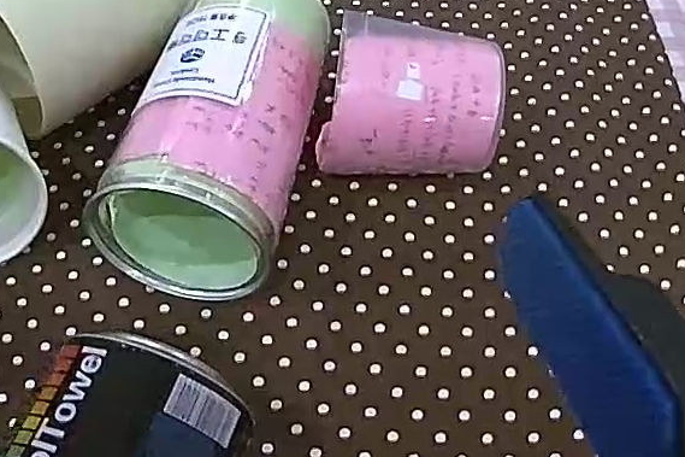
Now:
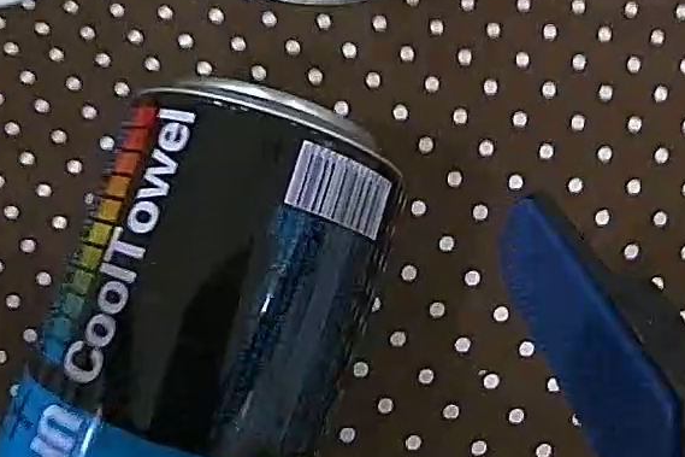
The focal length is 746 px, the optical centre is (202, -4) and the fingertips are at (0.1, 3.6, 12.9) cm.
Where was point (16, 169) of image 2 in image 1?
out of view
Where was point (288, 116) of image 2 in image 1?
[174, 360]
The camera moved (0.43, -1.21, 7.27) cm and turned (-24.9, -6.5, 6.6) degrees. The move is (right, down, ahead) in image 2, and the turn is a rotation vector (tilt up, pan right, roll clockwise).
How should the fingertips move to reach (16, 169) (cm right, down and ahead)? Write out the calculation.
In image 1: out of view, so can't triangulate
Depth by eye: about 21.5 cm
Right of the camera: about -5.6 cm
Down from the camera: about 5.2 cm
Offset = (right, down, depth) - fingertips = (-5.6, 5.2, 21.5) - (0.1, 3.6, 12.9) = (-5.7, 1.6, 8.6) cm
Would closing now pinch that exact spot? no
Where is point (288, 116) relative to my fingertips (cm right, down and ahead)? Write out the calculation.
In image 1: (174, 360)
Lens distortion: too large to triangulate
Depth by eye: about 13.7 cm
Right of the camera = (x - centre x) * depth / focal length = (288 - 202) * 13.7 / 746 = 1.6 cm
Down from the camera = (y - centre y) * depth / focal length = (116 - (-4)) * 13.7 / 746 = 2.2 cm
Offset = (right, down, depth) - fingertips = (1.6, 2.2, 13.7) - (0.1, 3.6, 12.9) = (1.5, -1.4, 0.8) cm
Would closing now pinch that exact spot? maybe
